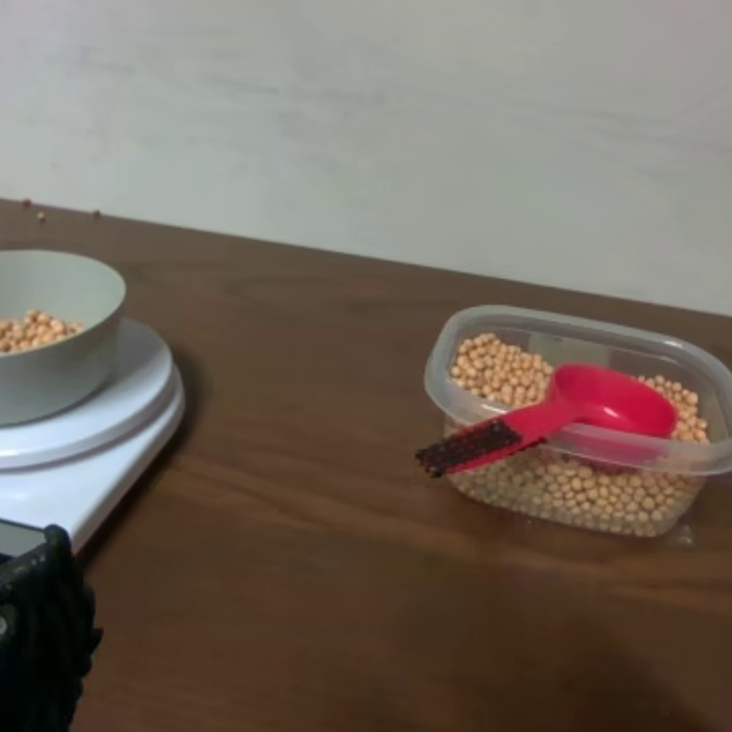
- How far must the jaws travel forward to reach the level of the red scoop? (in inches)
- about 9.2 inches
- Horizontal alignment with the red scoop requires moving which way, left or right?
- right
